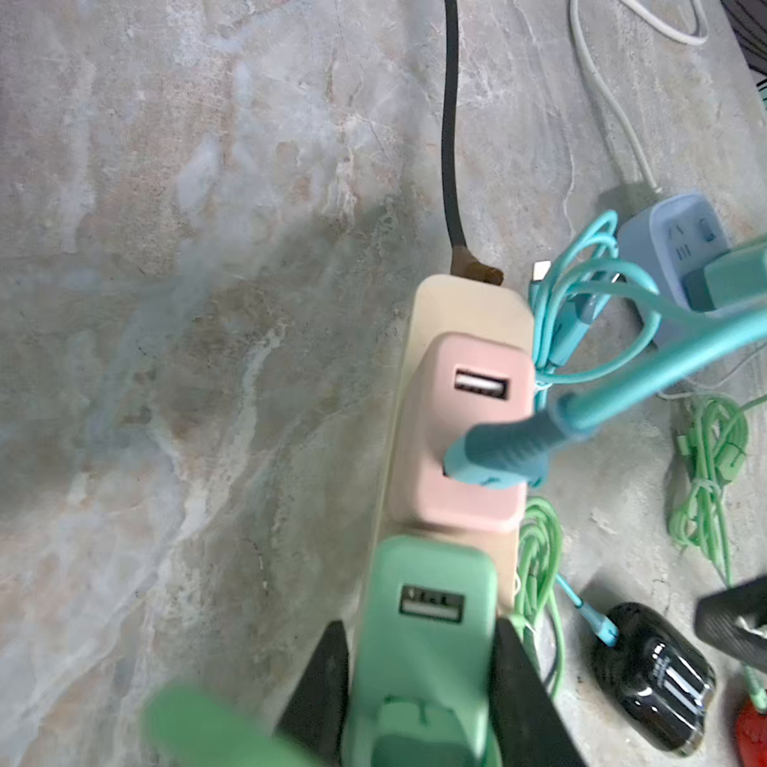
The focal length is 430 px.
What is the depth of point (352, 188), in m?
0.223
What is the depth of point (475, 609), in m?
0.082
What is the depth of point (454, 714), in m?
0.077
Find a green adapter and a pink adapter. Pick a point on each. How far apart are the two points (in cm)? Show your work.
Green adapter: at (420, 691), depth ≈ 7.8 cm
Pink adapter: at (475, 376), depth ≈ 9.8 cm
Offset across the image ≈ 5.5 cm
Depth offset = 9.8 - 7.8 = 2.0 cm
Straight-line distance = sqrt(offset across the image^2 + depth offset^2) = sqrt(5.5^2 + 2.0^2) = 5.9 cm
